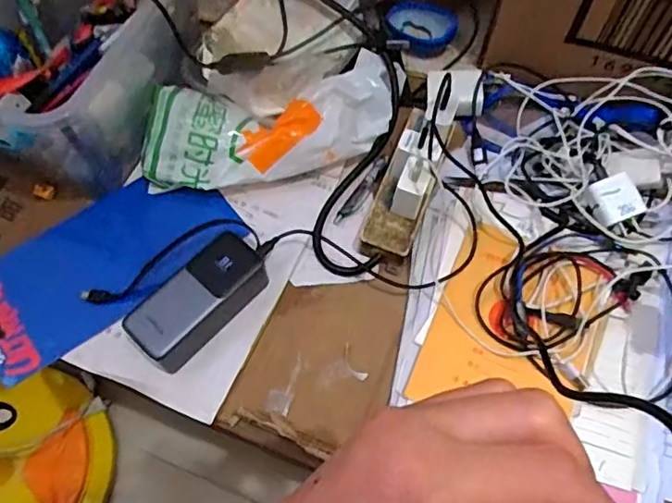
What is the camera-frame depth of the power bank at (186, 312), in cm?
52.4
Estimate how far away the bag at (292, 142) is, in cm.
59.4
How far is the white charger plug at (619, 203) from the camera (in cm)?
54.8
